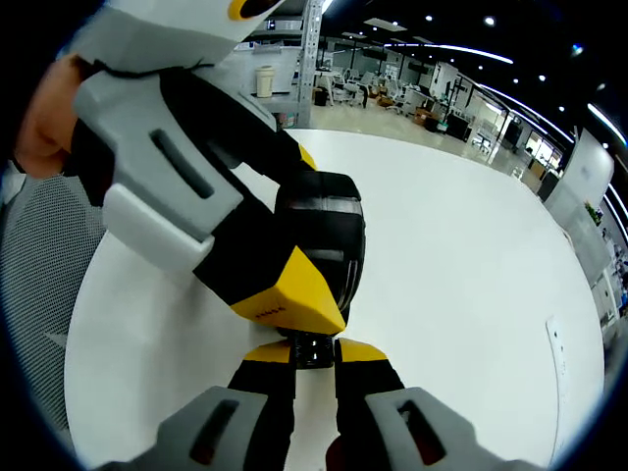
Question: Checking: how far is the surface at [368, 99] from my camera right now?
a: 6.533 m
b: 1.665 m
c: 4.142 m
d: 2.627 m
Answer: c

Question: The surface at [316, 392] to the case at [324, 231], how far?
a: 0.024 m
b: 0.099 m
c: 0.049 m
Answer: b

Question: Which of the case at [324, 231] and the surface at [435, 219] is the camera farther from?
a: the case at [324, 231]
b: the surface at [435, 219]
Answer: b

